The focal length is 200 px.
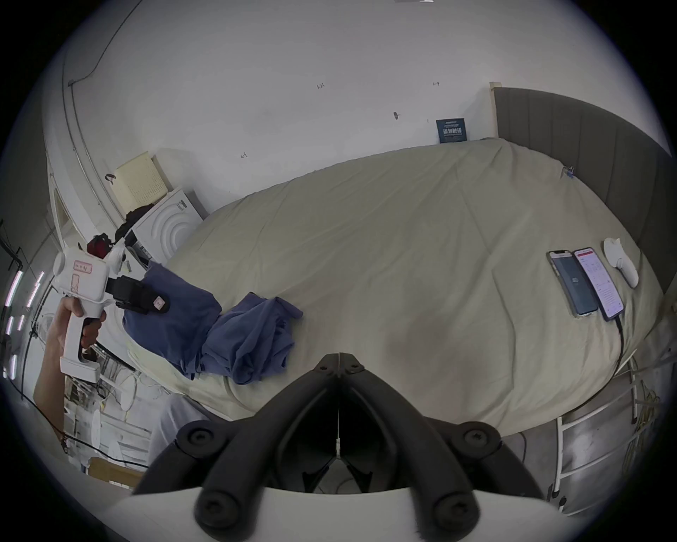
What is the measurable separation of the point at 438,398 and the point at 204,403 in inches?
17.47

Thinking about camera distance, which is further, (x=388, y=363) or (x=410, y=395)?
(x=388, y=363)

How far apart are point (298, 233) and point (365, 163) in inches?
21.88

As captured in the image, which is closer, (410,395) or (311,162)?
(410,395)

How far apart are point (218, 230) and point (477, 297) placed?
3.470 feet

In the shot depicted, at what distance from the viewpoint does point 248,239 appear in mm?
655

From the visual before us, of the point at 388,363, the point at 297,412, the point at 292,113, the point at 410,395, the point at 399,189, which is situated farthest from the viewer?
the point at 292,113

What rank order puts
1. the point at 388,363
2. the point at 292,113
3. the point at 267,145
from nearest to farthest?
the point at 388,363, the point at 292,113, the point at 267,145

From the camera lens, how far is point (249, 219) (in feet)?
2.65

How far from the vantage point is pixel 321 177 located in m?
0.90

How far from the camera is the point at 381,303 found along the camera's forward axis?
12.48 inches

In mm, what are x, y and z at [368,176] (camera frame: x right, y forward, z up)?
(113, 707, 361)

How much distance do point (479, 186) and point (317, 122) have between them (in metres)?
0.95

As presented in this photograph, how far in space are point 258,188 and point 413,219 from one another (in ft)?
4.06

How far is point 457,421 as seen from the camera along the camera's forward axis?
0.17 m

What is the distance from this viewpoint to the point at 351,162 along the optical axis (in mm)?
951

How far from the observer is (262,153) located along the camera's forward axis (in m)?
1.10

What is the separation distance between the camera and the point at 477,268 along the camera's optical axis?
29.3 centimetres

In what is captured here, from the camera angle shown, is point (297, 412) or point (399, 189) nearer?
point (297, 412)

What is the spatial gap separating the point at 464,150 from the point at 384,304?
802mm

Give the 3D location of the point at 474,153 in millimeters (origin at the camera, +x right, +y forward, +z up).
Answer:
(551, 596, 477)

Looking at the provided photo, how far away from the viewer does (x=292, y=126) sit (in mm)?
966

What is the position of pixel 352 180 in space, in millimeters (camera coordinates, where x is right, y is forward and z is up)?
(53, 722, 348)
